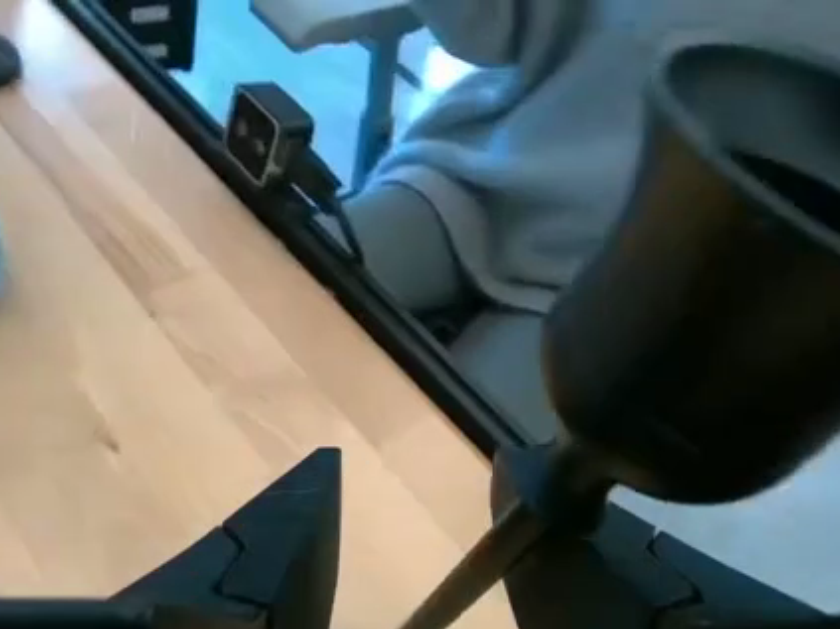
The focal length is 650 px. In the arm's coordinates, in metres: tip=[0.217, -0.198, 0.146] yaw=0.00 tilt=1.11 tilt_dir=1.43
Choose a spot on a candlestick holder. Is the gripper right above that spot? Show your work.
Candlestick holder: at (747, 280)
Going straight down, the gripper lands at: (414, 475)
Error right in the image ~ 0.005 m
Error up in the image ~ -0.022 m (measured parallel to the ground, though from here the point appears above the landing spot)
Image right, in the arm's axes = (cos(yaw), sin(yaw)) = (cos(0.00), sin(0.00)) = (1.000, 0.000)
Image up, in the arm's axes = (-sin(yaw), cos(yaw)) = (0.000, 1.000)
Move = error right * image right + error up * image up = 0.005 * (1.000, 0.000) + (-0.022) * (0.000, 1.000) = (0.005, -0.022) m
Target = tip + move = (0.217, -0.198) + (0.005, -0.022) = (0.222, -0.220) m
Length of the move = sqrt(0.005**2 + (-0.022)**2) = 0.023 m
Lined up (within 0.02 m)? 0.023 >= 0.02, so no
